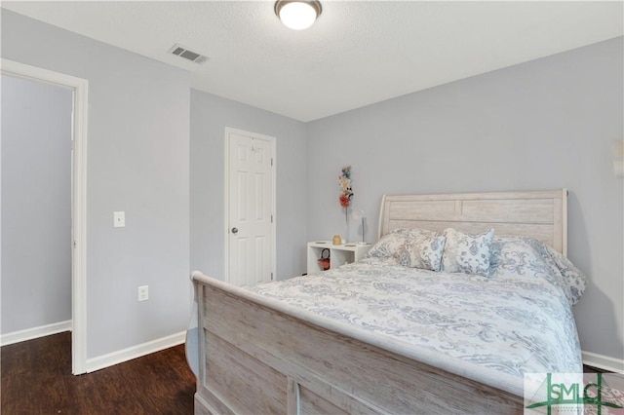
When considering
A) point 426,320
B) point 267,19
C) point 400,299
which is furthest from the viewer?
point 267,19

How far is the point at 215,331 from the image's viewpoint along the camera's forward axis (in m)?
1.61

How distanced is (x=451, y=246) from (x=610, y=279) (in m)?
1.17

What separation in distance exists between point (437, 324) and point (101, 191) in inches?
95.0

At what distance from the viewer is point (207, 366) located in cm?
169

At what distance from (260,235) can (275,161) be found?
1007 mm

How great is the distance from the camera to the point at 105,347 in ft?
7.54

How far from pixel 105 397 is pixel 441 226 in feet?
9.72

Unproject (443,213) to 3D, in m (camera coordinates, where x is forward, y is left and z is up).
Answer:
(3.02, -1.29, -0.06)

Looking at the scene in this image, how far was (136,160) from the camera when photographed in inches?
97.5

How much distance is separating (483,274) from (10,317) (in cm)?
391

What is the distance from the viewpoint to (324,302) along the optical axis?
5.22 ft

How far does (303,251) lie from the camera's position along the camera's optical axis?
14.7 feet

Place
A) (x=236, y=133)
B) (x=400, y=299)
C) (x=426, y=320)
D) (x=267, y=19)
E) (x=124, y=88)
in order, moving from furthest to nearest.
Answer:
1. (x=236, y=133)
2. (x=124, y=88)
3. (x=267, y=19)
4. (x=400, y=299)
5. (x=426, y=320)

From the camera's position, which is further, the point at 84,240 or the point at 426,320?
the point at 84,240

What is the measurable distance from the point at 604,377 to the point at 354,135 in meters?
3.13

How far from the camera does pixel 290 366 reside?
1.19 metres

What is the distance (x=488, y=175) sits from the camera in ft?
9.28

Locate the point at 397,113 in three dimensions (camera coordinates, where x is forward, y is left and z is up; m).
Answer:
(3.47, -0.97, 1.07)

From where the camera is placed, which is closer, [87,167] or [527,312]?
[527,312]

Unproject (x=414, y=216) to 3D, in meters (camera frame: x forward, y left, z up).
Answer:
(3.21, -1.08, -0.10)

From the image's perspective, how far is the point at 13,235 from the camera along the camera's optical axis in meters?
2.72

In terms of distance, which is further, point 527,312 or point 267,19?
point 267,19
